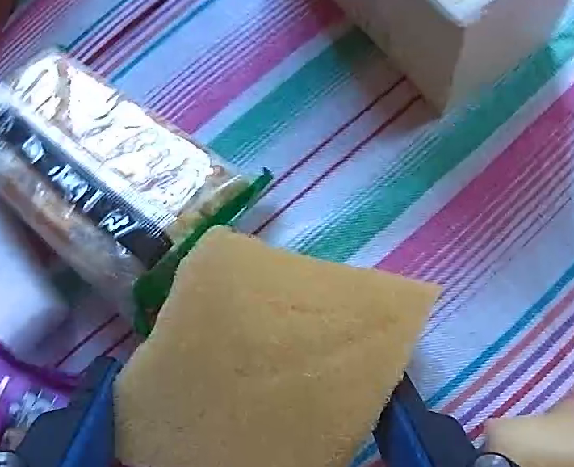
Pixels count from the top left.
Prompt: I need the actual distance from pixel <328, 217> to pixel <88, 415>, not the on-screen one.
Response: 8.3cm

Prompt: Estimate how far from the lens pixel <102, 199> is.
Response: 12.9cm

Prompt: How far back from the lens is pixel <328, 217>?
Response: 14.1cm

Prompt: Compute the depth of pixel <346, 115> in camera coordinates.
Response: 14.6cm

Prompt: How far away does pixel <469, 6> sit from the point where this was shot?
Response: 9.6cm

